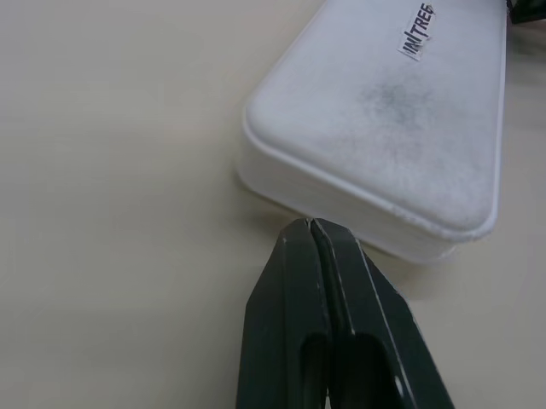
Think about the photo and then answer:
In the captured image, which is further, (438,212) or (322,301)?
(438,212)

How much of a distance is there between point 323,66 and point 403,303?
0.078 metres

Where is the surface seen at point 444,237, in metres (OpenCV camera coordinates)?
(0.046, 0.008, 0.090)

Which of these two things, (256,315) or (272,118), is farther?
(272,118)

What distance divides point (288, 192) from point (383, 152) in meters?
0.030

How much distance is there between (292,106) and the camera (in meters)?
0.096

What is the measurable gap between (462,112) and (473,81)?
2.1 centimetres

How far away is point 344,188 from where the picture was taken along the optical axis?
90mm

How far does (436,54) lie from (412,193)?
0.228 feet

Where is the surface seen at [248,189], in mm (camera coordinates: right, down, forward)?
(-8, -6, 114)

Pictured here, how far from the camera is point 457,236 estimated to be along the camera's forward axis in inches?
3.52

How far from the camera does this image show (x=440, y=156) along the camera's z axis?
98 millimetres

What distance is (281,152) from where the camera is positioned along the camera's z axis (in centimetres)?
9.1

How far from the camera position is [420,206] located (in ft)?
0.291

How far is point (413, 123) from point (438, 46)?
49 mm

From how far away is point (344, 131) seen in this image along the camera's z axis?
95mm

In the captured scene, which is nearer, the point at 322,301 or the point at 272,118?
the point at 322,301

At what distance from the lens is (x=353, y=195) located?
90 mm

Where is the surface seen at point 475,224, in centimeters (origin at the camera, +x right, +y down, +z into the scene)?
(5.4, 0.5, 8.9)

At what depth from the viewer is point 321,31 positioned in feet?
0.388

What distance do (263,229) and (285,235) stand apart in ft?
0.105
